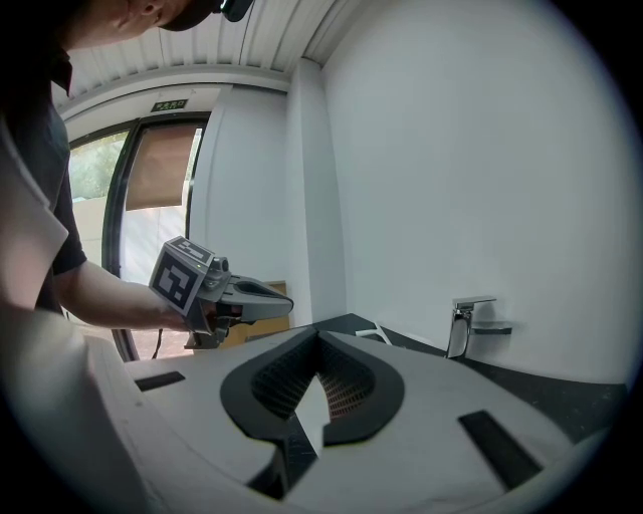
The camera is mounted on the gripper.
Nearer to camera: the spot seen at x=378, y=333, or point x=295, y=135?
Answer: spot seen at x=378, y=333
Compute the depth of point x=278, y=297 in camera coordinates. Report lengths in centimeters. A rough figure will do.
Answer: 22
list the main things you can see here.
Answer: a person, a handheld gripper with square markers, a chrome faucet, a dark countertop, a glass door, a green sign and white walls.
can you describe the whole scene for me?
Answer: a person in a dark short-sleeved top stands at the left, holding a grey gripper-like device with black and white square markers on it. in the foreground are the camera's own dark gripper fingers, above a dark countertop with a chrome faucet by a plain white wall. behind the person there's a dark-framed glass door with a green sign above it.
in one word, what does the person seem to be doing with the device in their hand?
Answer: holding
